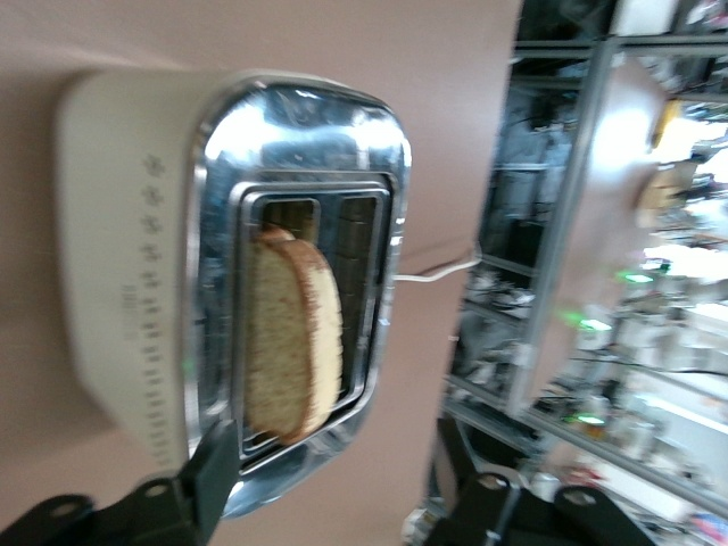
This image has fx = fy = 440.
Robot, how far forward along the approach axis is the toaster from your fingertips?
~76 mm
The toaster is the target. How far do I shift sideways and vertically to align?
Left 121 mm, then up 58 mm
how far forward along the approach axis is the bread relative to the finger tips
~34 mm
How far is the bread from the tool's pointing line, up or down, in the wrist camera image?
Up 29 mm
Is the bread leftwards compared to the claw? Return a boolean.
True
